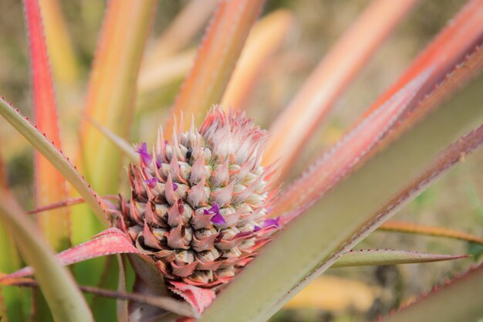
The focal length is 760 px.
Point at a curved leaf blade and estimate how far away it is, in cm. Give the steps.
Location: (349, 149)
Edges: (277, 212), (430, 75)
Apparent size = √((430 - 277)² + (212 - 75)²) = 205 px
Actual size ≈ 12.3 cm
Distance from the camera = focal length · actual size / apparent size = 760 · 12.3 / 205 = 45.6 cm
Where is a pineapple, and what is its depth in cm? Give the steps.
Location: (201, 201)
Edges: (169, 286), (234, 113)
Apparent size = √((234 - 169)² + (286 - 113)²) = 185 px
Actual size ≈ 9.4 cm
Distance from the camera = focal length · actual size / apparent size = 760 · 9.4 / 185 = 38.6 cm
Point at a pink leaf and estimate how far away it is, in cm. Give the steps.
Location: (194, 295)
Edges: (170, 283), (211, 303)
Apparent size = √((211 - 170)² + (303 - 283)²) = 46 px
Actual size ≈ 2.2 cm
Distance from the camera = focal length · actual size / apparent size = 760 · 2.2 / 46 = 36.3 cm
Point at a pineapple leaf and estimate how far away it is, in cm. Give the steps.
Location: (130, 297)
Edges: (15, 282), (195, 313)
Apparent size = √((195 - 15)² + (313 - 282)²) = 183 px
Actual size ≈ 8.6 cm
Distance from the camera = focal length · actual size / apparent size = 760 · 8.6 / 183 = 35.7 cm
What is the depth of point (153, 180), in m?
0.382
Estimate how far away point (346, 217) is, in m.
0.295
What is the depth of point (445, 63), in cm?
46.8
